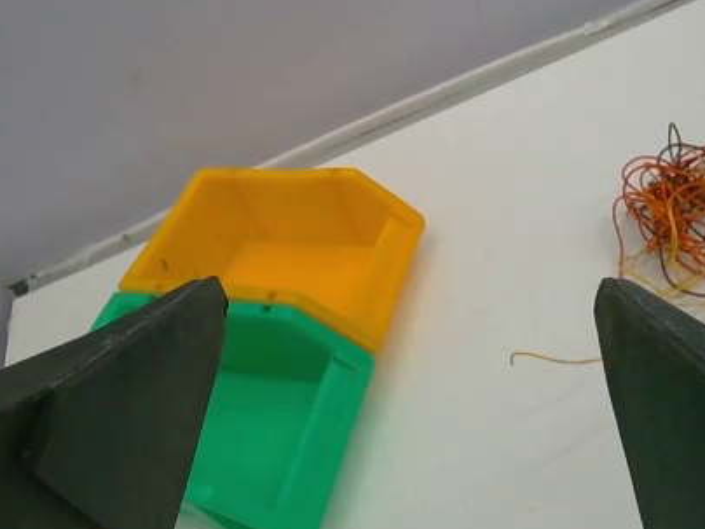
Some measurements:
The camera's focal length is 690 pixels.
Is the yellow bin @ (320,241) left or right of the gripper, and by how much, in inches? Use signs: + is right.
-3.4
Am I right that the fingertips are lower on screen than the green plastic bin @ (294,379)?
no
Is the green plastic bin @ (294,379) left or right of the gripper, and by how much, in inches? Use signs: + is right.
-3.5
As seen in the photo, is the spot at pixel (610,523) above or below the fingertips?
below
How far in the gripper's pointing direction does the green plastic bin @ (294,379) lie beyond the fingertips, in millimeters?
124
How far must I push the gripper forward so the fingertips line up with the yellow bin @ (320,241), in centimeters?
24.9
